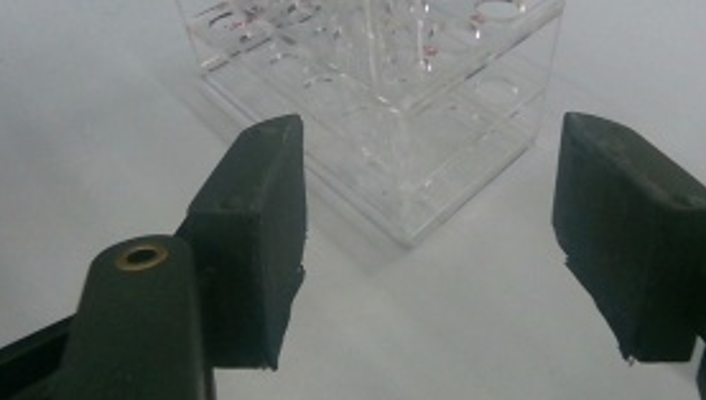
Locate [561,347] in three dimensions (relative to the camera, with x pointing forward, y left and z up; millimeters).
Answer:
(185, -71, -50)

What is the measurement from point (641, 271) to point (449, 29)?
0.127 metres

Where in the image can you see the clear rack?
(388, 49)

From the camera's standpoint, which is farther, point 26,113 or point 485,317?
point 26,113

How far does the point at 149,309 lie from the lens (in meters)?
0.064

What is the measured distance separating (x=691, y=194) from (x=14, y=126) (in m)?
0.297

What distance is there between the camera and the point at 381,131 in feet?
0.606

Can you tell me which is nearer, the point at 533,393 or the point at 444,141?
the point at 533,393

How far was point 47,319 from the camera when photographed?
21.1 cm

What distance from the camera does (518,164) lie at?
236 millimetres

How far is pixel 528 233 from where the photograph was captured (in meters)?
0.214

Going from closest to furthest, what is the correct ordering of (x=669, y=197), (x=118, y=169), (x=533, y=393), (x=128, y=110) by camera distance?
(x=669, y=197) → (x=533, y=393) → (x=118, y=169) → (x=128, y=110)

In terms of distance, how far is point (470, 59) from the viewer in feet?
0.561

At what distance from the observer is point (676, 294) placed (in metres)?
0.075

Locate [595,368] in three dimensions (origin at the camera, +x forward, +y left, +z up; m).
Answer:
(0.180, -0.080, -0.055)

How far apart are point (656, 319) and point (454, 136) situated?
14.2 cm

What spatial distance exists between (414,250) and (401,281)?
0.046 feet

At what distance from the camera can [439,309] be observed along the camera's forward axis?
0.198 metres
